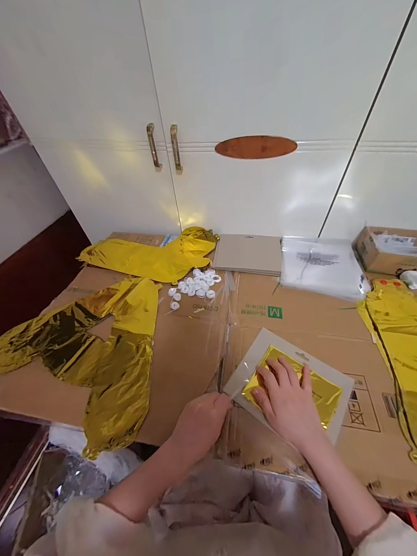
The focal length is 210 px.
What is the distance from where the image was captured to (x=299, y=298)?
52.5 cm

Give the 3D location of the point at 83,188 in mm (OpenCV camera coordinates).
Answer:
(-451, -320, 751)

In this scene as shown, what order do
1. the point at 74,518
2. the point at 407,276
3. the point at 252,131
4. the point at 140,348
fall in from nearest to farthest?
1. the point at 74,518
2. the point at 140,348
3. the point at 407,276
4. the point at 252,131

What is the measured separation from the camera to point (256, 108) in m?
0.600

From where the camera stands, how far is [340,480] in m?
0.289

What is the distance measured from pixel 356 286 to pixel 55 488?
3.733 feet

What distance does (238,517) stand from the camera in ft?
1.353

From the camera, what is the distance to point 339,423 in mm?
359

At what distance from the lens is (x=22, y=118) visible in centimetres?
61.3

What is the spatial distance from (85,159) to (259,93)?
58.3 centimetres

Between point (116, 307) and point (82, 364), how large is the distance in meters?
0.144

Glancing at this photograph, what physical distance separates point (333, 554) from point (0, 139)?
1412 mm

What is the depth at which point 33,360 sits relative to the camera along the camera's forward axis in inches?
18.12

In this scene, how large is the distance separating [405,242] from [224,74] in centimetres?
70.0

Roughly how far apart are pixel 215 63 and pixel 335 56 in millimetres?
295

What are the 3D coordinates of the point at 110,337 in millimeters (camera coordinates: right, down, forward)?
(-223, 135, 477)

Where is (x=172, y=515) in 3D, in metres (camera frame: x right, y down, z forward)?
(-0.070, 0.463, 0.407)

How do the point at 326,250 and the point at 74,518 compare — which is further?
the point at 326,250

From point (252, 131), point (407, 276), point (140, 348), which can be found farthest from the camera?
point (252, 131)

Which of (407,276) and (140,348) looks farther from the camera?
(407,276)

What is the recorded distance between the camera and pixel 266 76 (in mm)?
561

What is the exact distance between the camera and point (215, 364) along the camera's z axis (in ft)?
1.432

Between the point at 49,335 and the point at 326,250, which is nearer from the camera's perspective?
the point at 49,335
